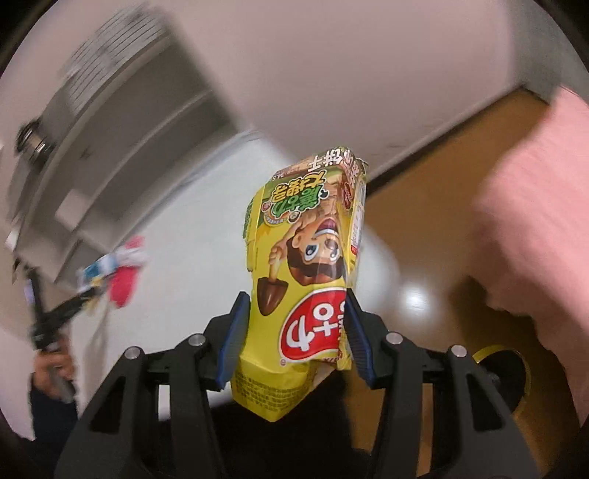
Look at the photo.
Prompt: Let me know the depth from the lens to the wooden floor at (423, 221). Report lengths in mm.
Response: 858 millimetres.

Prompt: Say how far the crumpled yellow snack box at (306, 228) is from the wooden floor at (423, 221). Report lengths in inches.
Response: 36.3 inches.

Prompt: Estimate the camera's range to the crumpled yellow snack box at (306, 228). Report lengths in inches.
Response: 4.9 inches.

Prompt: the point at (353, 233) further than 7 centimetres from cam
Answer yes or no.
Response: Yes.

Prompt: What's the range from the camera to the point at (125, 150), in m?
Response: 0.447 metres.

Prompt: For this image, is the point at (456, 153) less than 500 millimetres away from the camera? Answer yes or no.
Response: No.

